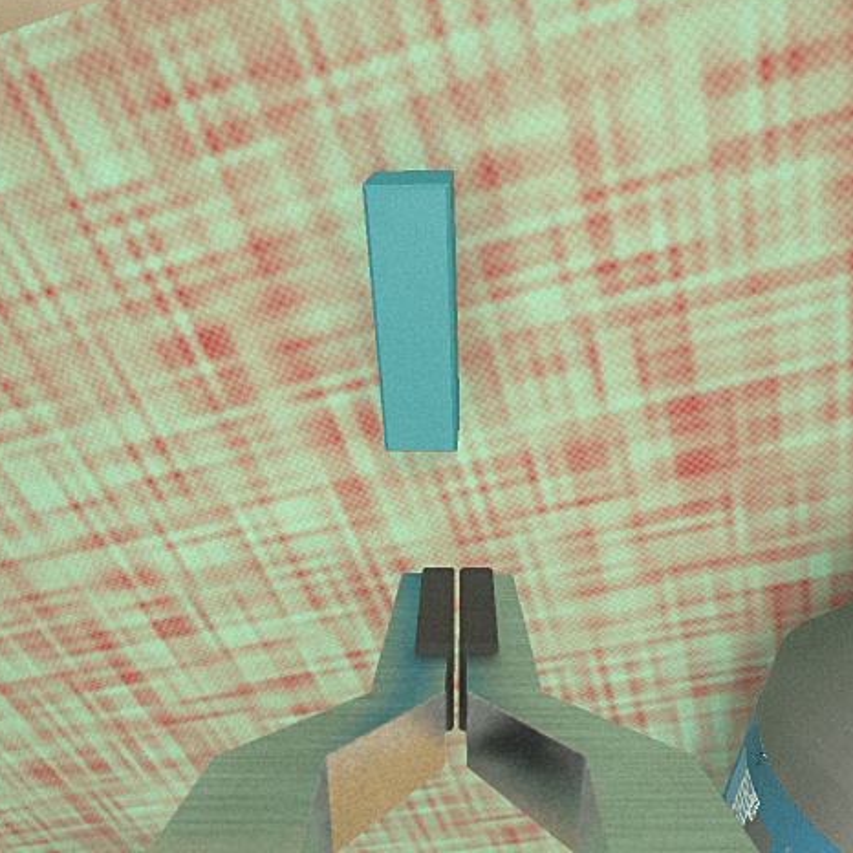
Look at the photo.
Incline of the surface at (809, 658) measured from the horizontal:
76 deg
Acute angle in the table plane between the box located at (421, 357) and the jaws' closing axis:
88 deg
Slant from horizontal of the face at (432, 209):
0 deg
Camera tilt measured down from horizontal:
60 deg
